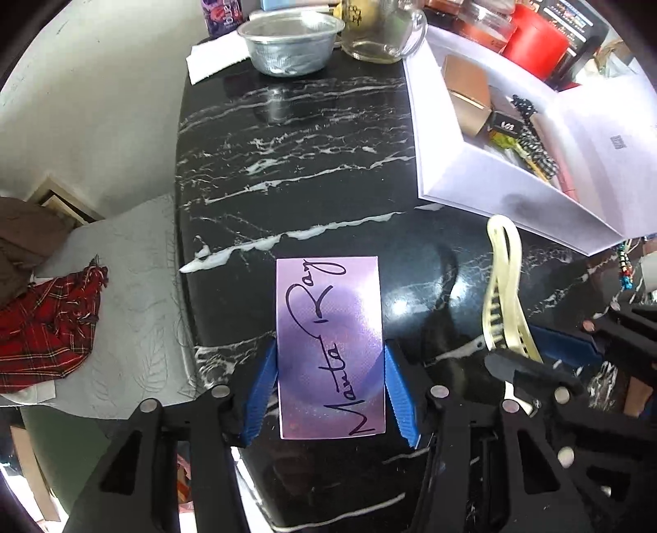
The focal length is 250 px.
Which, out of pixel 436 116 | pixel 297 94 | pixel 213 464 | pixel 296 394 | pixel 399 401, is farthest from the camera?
pixel 297 94

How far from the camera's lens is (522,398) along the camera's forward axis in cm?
7.5

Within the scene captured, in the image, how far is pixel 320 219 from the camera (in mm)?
149

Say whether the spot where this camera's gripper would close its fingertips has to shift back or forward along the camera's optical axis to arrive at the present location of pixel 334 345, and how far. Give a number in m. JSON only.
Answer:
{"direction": "back", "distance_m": 0.020}

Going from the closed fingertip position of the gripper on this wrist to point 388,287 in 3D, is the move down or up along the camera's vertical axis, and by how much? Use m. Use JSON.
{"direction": "up", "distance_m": 0.029}

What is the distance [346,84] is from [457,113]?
0.342ft

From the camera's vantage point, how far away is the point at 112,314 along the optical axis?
384 millimetres

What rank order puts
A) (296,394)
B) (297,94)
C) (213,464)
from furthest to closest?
(297,94)
(296,394)
(213,464)

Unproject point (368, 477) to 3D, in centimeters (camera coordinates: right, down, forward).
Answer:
(2.4, 11.9, 11.4)

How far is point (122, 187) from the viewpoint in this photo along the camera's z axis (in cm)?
45.3

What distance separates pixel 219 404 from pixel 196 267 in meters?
0.095

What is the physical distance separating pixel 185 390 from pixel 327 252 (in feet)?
1.333

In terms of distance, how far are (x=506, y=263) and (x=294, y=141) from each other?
0.158 metres

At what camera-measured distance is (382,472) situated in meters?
0.115

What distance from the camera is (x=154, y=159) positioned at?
16.92 inches

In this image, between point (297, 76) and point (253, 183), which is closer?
point (253, 183)

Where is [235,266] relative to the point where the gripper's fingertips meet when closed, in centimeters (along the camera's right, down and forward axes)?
(-5.3, -4.1, 0.9)

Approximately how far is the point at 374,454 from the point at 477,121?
0.823 ft

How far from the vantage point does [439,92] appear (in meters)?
0.119

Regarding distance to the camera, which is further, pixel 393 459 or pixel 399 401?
pixel 393 459

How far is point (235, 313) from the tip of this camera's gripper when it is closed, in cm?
5.3

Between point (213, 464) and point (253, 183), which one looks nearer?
point (213, 464)

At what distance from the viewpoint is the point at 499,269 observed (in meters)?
0.110

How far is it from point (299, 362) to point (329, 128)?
162 mm

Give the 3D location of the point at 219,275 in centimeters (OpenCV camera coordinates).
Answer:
(-6.3, -0.1, 13.8)

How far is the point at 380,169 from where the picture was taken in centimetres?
16.0

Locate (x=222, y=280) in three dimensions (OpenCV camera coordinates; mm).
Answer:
(-61, 2, 137)
